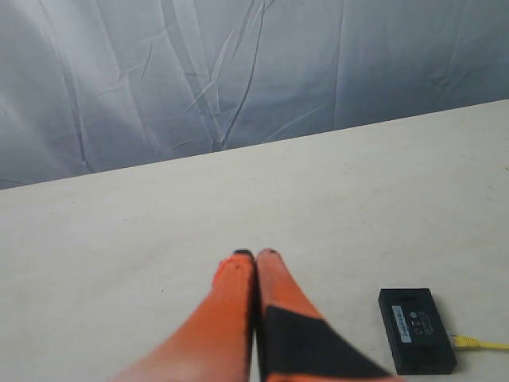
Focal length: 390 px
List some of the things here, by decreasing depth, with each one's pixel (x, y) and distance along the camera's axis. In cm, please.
- gray fabric curtain: [87, 86], 71.0 cm
- yellow cable: [460, 342], 40.2 cm
- black rectangular box: [420, 344], 39.4 cm

